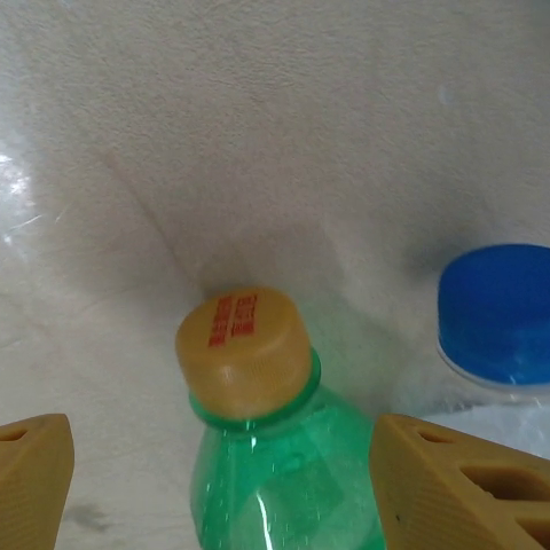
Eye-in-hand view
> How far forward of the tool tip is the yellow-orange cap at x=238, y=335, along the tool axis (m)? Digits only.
0.012
